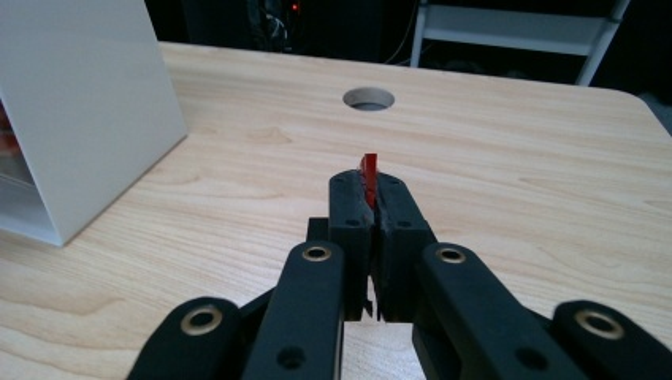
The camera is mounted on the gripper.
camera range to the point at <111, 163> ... 22.1 centimetres
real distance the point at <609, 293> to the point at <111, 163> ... 29.6 centimetres
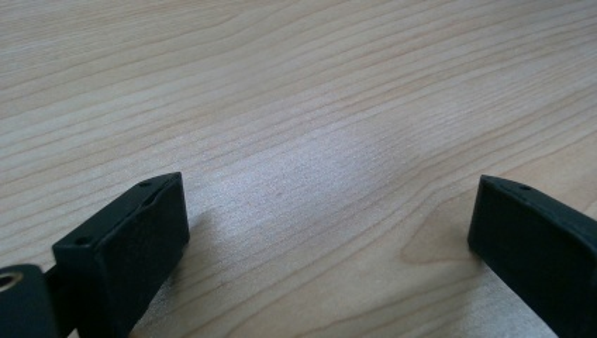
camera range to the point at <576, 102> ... 12.5 centimetres
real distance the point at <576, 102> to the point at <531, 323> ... 9.3 centimetres
